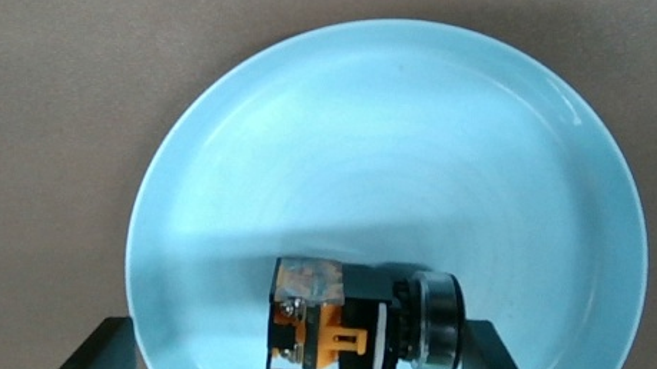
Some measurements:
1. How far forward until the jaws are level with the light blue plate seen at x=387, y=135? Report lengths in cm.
4.3 centimeters.
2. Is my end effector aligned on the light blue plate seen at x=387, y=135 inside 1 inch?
no
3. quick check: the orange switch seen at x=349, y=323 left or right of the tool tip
Right!
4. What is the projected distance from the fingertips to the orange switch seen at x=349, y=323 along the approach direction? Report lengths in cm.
About 2.0 centimeters.
